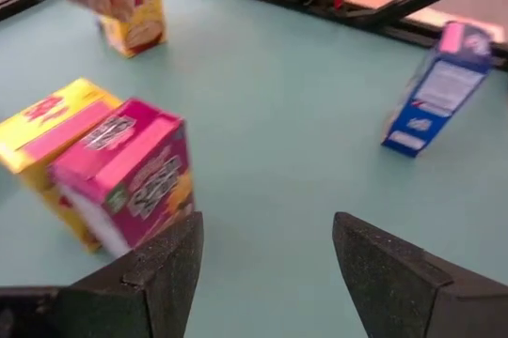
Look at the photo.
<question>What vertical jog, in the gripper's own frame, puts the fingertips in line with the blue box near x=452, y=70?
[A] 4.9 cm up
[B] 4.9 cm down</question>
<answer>A</answer>
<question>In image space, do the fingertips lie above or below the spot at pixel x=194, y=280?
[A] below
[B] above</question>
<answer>B</answer>
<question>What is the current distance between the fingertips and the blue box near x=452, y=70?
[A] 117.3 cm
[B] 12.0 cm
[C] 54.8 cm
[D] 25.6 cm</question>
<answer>D</answer>
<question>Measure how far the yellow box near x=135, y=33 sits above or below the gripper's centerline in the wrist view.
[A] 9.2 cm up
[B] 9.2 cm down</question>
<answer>A</answer>
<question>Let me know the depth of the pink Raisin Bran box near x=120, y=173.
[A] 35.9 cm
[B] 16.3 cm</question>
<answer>B</answer>
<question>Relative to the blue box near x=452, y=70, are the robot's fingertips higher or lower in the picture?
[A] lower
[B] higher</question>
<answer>A</answer>
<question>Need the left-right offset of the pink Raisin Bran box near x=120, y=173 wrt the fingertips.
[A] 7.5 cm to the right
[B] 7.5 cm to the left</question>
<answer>B</answer>
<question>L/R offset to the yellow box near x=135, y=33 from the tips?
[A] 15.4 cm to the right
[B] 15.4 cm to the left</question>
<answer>B</answer>
